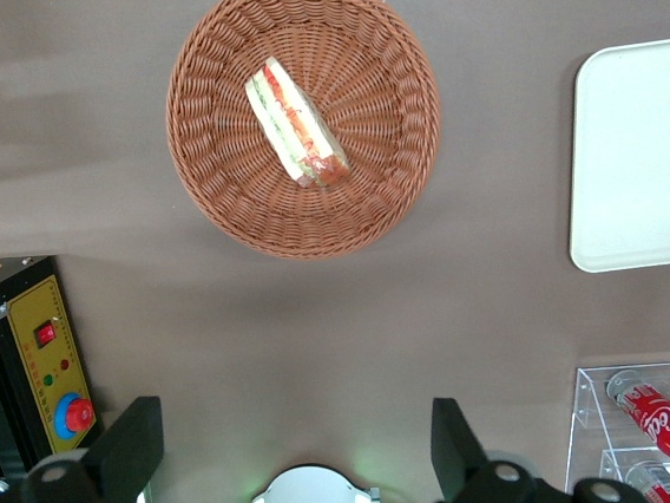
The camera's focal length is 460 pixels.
Does pixel <104, 102> sit beyond the 0.9 meters mark from the camera?
Answer: No
In this picture, how far from the camera is the sandwich?
Answer: 0.443 meters
Measure how far the round reddish-brown basket located at <225, 194> and pixel <173, 73> are from each other.
Answer: 0.140 meters
Find the beige tray. Give the pixel, then the depth in m.
Answer: <649, 145>, 0.542 meters
Where in the image can you see a yellow panel?
Answer: <48, 358>
